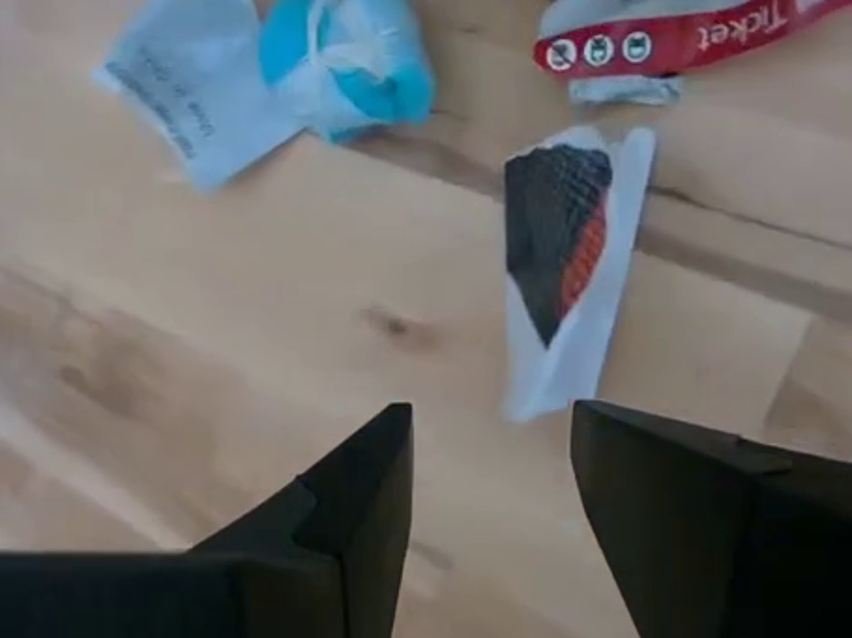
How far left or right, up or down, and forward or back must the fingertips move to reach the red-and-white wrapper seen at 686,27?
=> Roughly 5.4 centimeters right, 7.2 centimeters up and 7.7 centimeters forward.
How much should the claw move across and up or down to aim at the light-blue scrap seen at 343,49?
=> It needs 3.6 centimeters left and 6.7 centimeters up.
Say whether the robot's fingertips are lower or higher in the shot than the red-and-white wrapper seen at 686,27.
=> The robot's fingertips are lower in the shot.
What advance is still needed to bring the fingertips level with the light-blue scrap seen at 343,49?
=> The light-blue scrap seen at 343,49: 9.0 centimeters.
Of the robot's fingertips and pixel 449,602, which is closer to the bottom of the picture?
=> Pixel 449,602 is closer to the bottom edge than the robot's fingertips.
